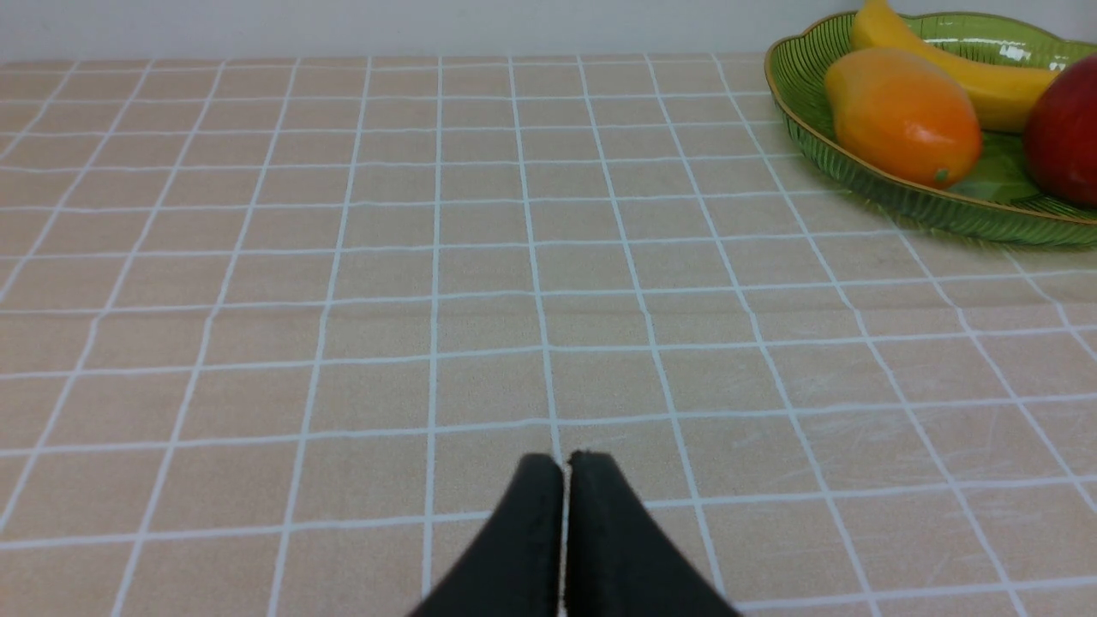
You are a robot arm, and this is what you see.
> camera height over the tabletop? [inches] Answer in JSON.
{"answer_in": 9.5}
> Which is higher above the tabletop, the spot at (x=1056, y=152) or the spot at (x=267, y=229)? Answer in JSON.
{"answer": "spot at (x=1056, y=152)"}
